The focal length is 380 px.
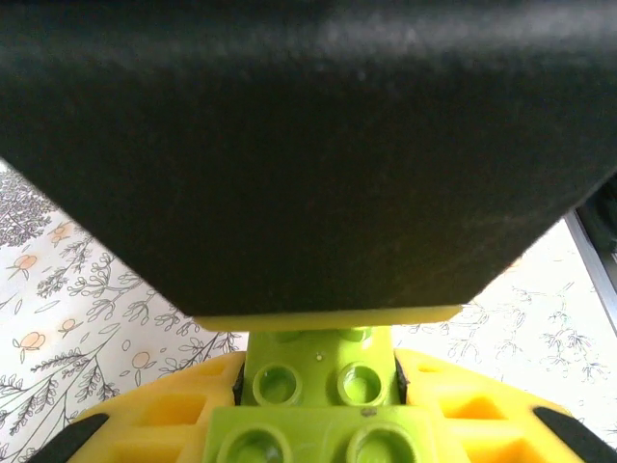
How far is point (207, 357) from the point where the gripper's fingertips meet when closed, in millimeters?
119

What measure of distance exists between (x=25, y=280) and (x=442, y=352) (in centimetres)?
25.7

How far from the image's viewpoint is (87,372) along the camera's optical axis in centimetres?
19.2

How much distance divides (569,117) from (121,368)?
21.7cm

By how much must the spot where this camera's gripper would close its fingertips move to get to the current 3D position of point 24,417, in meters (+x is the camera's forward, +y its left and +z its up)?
(0.085, 0.140, -0.055)

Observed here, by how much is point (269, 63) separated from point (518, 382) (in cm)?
19.7

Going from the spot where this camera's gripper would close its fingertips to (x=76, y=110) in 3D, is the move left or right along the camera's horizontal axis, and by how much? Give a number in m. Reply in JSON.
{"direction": "left", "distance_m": 0.019}

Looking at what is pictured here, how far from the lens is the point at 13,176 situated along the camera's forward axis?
0.325 meters

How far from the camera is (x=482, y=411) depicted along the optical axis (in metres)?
0.070

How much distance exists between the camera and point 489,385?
0.071 m

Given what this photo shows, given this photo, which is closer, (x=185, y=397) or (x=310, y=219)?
(x=310, y=219)

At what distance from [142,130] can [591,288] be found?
0.813 feet

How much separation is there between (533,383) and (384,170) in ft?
0.615

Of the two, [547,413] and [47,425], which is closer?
[547,413]

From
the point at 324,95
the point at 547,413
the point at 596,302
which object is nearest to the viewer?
the point at 324,95

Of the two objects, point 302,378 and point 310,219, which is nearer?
point 310,219

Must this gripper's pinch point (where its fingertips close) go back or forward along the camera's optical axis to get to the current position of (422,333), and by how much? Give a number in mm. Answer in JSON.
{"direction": "forward", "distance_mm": 101}

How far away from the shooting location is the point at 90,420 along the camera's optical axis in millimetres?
61

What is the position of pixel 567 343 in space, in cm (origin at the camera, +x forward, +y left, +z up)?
(18.6, -12.8, -5.6)

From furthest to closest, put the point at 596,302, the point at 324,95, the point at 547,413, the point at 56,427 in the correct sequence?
the point at 596,302 > the point at 56,427 > the point at 547,413 > the point at 324,95

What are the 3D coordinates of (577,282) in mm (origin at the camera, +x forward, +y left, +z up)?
(210, -151, -28)

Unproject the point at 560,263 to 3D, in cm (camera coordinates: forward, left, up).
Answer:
(22.0, -14.7, -1.9)

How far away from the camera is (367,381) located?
71 millimetres

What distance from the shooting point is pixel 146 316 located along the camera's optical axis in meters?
0.214

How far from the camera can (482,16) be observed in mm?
27

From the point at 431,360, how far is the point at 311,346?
0.028 m

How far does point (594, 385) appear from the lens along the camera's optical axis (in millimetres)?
171
